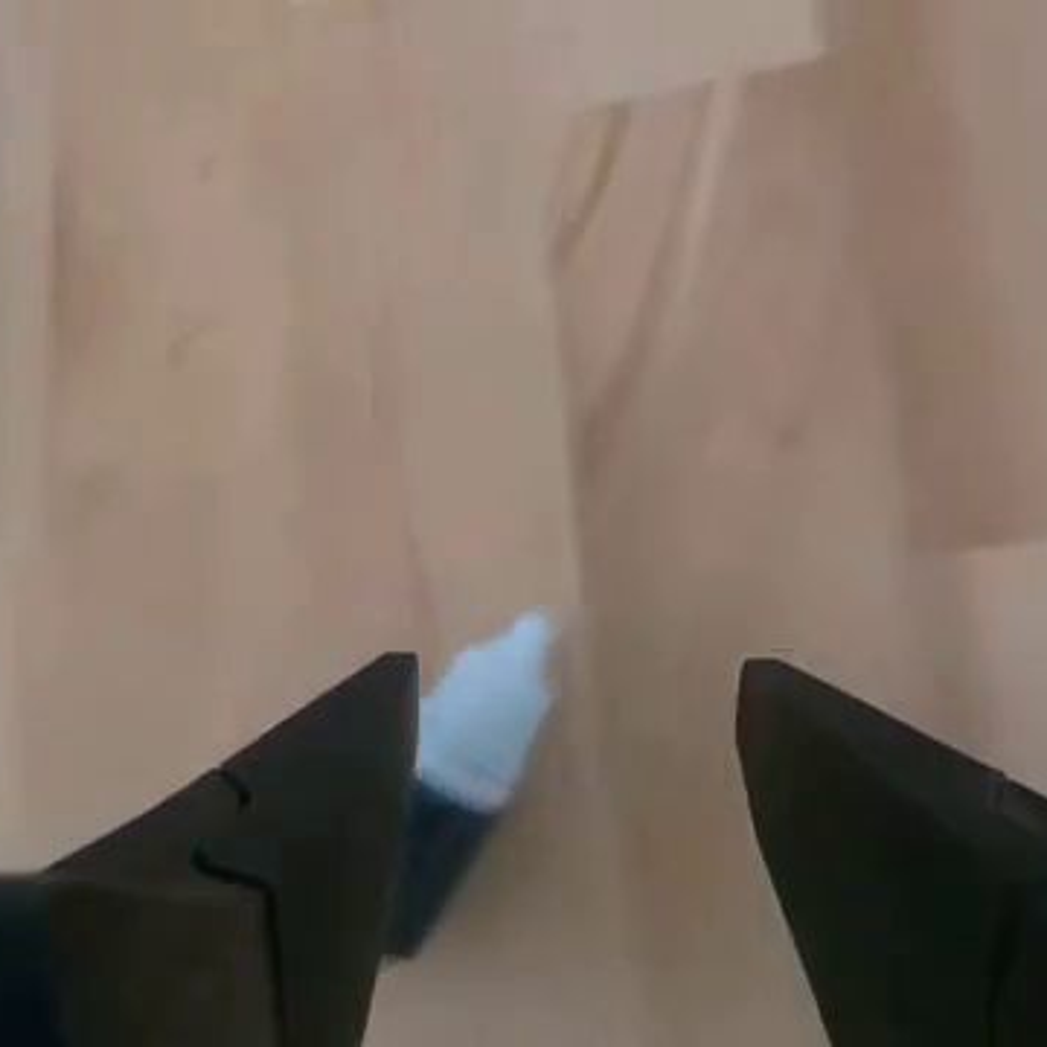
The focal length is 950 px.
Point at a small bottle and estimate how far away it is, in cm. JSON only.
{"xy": [487, 708], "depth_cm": 12.8}
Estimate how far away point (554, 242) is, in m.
0.15
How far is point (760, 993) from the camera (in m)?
0.13
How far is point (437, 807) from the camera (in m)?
0.13
